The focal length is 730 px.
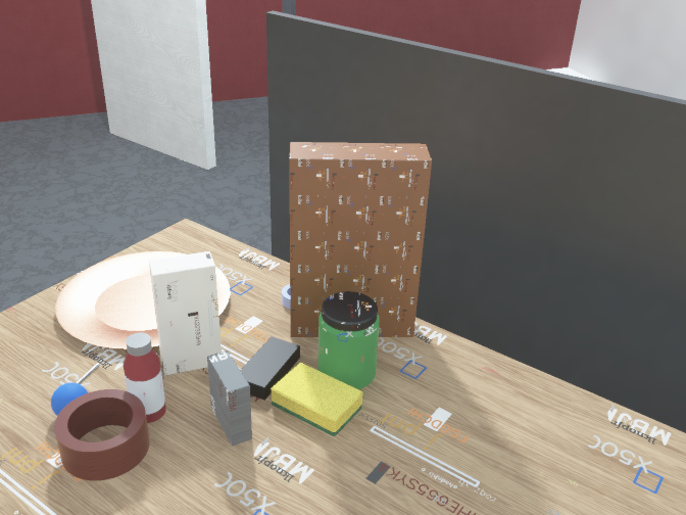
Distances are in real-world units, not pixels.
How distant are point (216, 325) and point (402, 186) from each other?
317 mm

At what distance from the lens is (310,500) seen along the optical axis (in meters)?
0.845

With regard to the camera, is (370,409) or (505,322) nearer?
(370,409)

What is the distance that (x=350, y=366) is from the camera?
0.974 meters

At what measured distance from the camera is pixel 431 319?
1493 millimetres

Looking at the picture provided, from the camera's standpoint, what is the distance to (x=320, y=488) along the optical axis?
85.9 cm

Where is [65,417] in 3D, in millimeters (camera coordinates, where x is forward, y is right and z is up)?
(878, -334, -193)

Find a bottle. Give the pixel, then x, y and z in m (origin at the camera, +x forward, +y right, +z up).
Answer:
(145, 375), at (0.900, -0.244, -0.146)

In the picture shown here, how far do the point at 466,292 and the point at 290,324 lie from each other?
16.83 inches

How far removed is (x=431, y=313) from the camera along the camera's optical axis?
58.50 inches

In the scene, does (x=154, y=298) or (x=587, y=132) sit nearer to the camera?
(x=154, y=298)

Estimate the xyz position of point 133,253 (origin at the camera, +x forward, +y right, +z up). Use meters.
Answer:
(1.260, -0.363, 0.006)

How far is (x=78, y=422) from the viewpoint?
2.957ft

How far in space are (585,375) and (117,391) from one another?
83.3 cm

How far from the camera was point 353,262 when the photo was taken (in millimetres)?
1035

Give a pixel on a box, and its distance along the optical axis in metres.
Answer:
[270,366], 1.008 metres

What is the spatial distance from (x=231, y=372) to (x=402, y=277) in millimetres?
296

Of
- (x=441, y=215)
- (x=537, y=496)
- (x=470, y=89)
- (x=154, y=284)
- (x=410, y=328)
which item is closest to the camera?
(x=537, y=496)

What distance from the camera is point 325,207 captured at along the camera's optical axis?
3.240 feet
